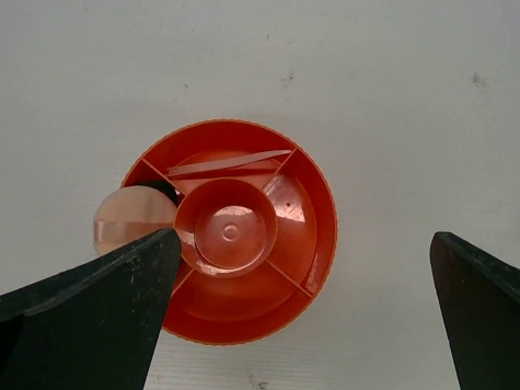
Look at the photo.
Which side of the pale pink puff would you tap to send it toward the middle of the picture, right or left?
left
If someone looks at this photo as it is, which side, right or left, should they search for the pale pink puff?
left
